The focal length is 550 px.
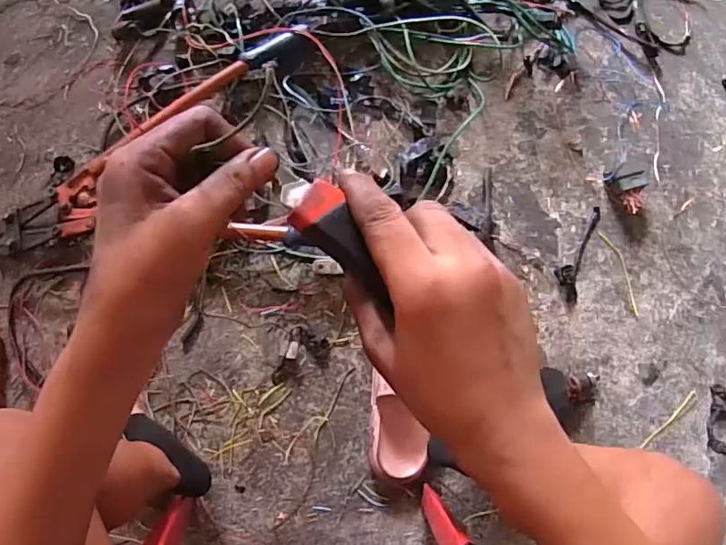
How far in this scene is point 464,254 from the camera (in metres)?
0.238

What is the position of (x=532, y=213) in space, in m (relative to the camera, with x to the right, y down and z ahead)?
(0.282, -0.107, 0.892)

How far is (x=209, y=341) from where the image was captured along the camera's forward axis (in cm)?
79.4

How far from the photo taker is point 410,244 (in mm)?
239

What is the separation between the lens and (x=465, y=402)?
0.760 feet

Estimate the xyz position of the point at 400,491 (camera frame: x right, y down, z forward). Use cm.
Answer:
(5.9, 32.9, 78.4)

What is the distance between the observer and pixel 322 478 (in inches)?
30.71

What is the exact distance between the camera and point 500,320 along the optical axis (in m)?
0.236

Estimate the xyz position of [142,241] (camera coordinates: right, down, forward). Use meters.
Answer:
(-0.089, -0.015, 0.211)

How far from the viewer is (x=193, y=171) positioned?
0.245 meters

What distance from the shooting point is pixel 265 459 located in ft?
2.543

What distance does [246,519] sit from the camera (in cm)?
75.4
